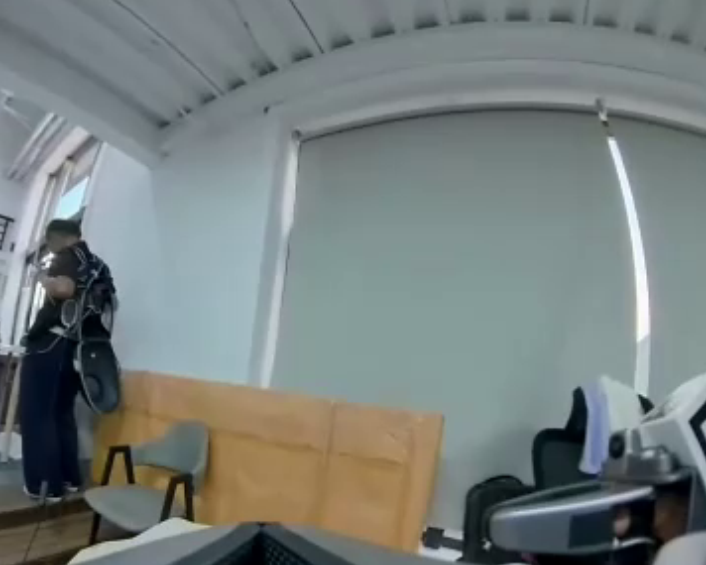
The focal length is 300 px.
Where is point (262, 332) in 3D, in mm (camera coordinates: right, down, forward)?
(-432, 232, 1399)

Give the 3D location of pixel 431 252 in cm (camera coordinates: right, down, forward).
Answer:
(35.8, -14.0, 145.6)

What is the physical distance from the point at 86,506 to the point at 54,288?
50.92 inches

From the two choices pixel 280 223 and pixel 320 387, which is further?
pixel 280 223

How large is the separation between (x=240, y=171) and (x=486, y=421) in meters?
1.80

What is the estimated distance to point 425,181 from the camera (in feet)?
5.22

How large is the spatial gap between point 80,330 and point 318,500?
1.45 metres

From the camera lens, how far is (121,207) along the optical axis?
2063 millimetres

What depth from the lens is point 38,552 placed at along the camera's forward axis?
0.44m

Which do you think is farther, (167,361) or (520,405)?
(167,361)

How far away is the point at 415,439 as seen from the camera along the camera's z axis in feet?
3.25

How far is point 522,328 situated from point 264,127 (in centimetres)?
174.4

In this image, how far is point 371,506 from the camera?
3.003ft

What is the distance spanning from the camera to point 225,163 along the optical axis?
1802mm

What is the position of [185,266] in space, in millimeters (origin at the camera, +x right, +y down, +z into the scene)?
(-962, -137, 1600)

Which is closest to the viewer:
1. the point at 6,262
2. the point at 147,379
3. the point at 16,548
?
the point at 16,548

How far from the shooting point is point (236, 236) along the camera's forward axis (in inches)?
61.44

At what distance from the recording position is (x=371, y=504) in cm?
91.8

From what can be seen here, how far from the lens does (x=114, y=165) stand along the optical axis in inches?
93.60

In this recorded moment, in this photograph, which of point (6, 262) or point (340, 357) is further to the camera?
point (6, 262)

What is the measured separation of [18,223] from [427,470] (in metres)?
7.35

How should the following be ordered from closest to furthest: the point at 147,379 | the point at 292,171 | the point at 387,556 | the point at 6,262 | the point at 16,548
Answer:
the point at 387,556 → the point at 16,548 → the point at 147,379 → the point at 292,171 → the point at 6,262

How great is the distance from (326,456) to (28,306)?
5.47 meters
